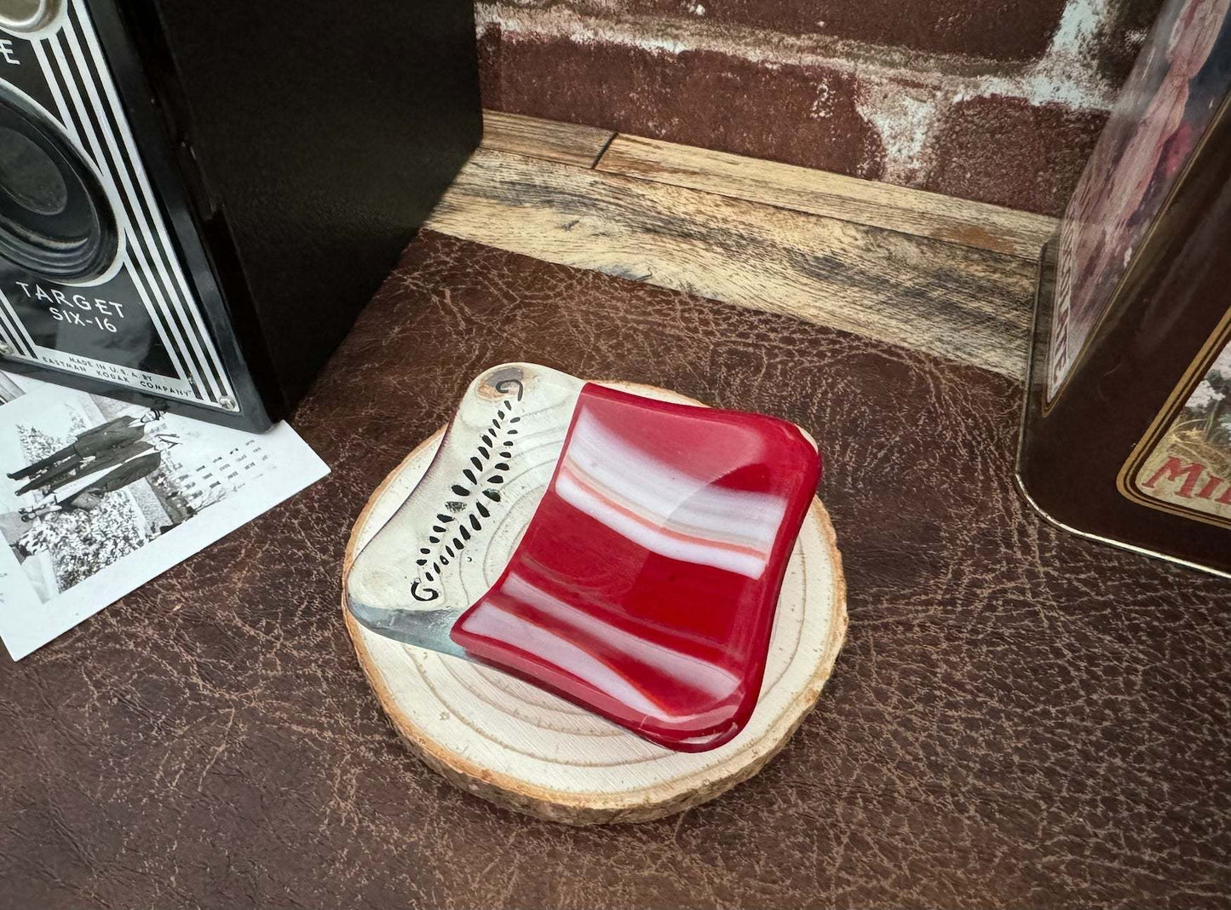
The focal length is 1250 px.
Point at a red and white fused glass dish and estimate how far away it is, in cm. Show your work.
Pixel: (597, 548)
Edge pixels: (383, 526), (785, 570)
Apparent size = √((785 - 383)² + (570 - 526)²) = 404 px
True size ≈ 8.5 cm
Depth = focal length × true size / apparent size = 1250 × 8.5 / 404 = 26.3 cm
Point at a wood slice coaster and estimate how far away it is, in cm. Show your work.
Pixel: (564, 734)
Edge pixels: (368, 679), (819, 686)
Apparent size = √((819 - 368)² + (686 - 679)²) = 451 px
True size ≈ 9.1 cm
Depth = focal length × true size / apparent size = 1250 × 9.1 / 451 = 25.2 cm
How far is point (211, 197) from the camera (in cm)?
26.9
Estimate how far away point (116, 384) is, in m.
0.32
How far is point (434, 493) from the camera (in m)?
0.27
